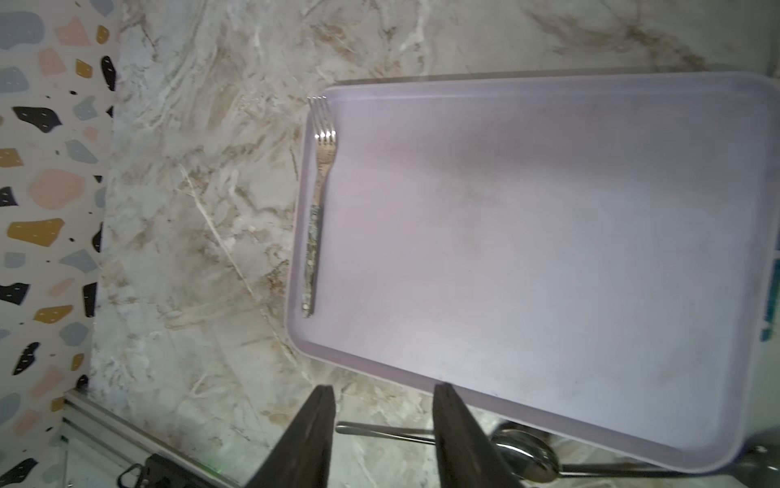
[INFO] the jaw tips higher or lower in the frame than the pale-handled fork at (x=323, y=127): lower
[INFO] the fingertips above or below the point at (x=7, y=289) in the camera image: below
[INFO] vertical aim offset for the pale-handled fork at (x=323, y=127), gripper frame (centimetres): up 5.9
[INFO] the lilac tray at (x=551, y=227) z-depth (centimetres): 23.5
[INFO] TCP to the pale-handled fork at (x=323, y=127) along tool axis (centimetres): 25.8
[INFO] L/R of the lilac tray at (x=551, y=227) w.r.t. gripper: right
